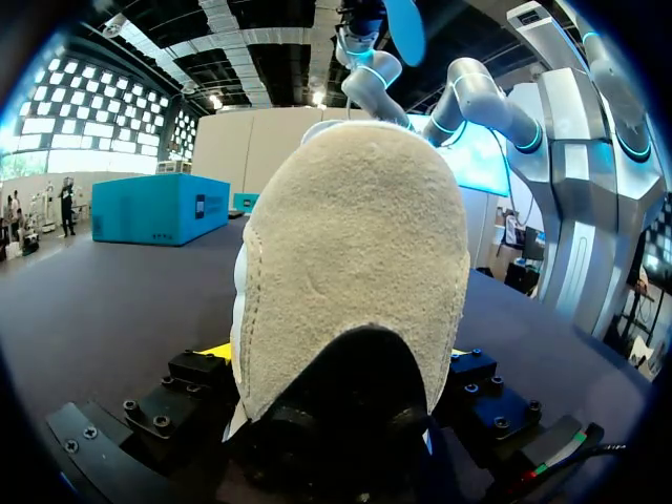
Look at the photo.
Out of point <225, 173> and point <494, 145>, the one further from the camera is point <225, 173>.
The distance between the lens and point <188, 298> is 0.19 m.
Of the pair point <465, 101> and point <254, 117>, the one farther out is point <254, 117>.
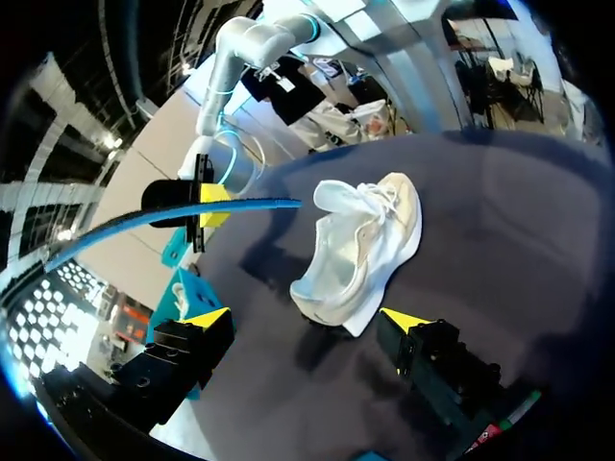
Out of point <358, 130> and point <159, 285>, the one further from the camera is point <159, 285>.
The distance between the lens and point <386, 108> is 1.86 m.
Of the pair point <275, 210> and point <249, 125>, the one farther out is point <249, 125>.
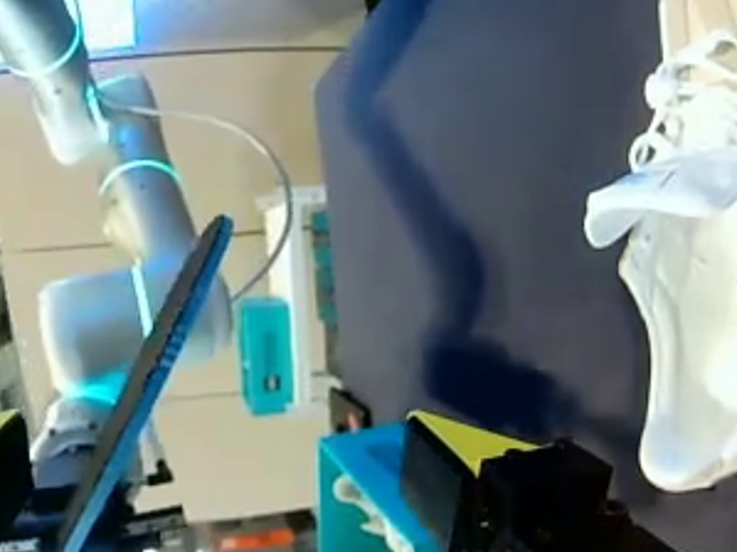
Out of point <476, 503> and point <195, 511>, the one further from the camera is point <195, 511>.
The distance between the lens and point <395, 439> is 0.75 m.
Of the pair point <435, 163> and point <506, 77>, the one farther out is point <435, 163>.
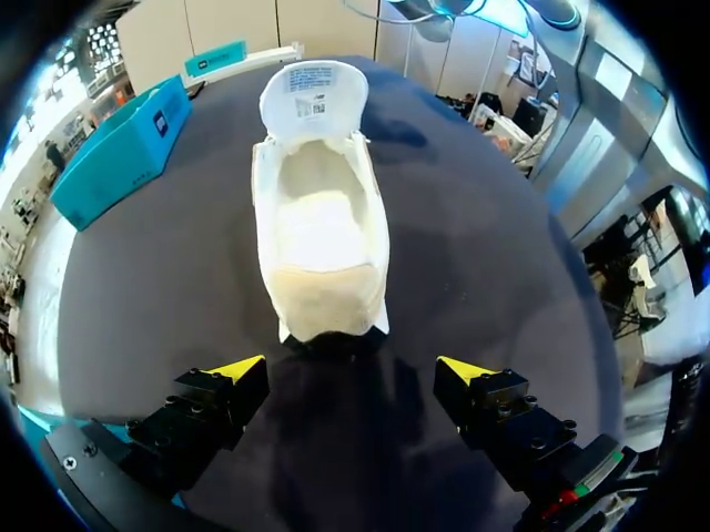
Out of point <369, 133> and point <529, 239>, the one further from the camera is point <369, 133>.
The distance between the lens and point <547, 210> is 0.29 m.
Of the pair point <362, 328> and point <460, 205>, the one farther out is point <460, 205>.
